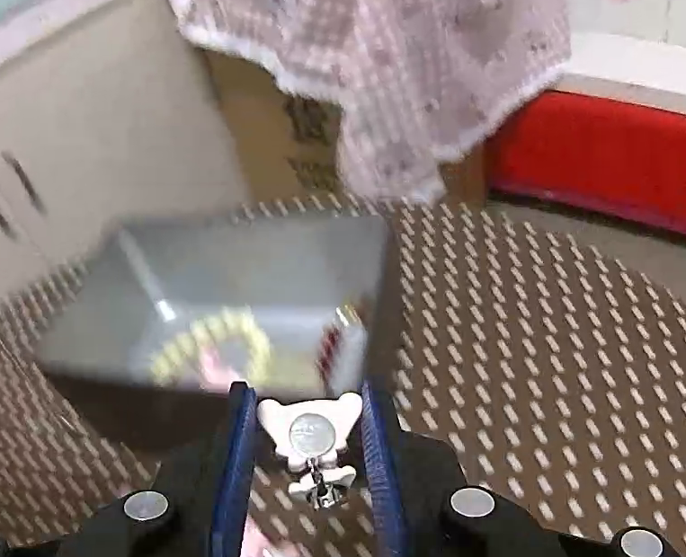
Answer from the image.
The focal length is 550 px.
the white charm @ (310,435) depth from viewpoint:
122 millimeters
the pink charm @ (265,552) to the white charm @ (310,435) dist:
110 millimeters
depth at the tin @ (225,291):
295 millimeters
the pink charm @ (265,552) depth value:
201 millimeters
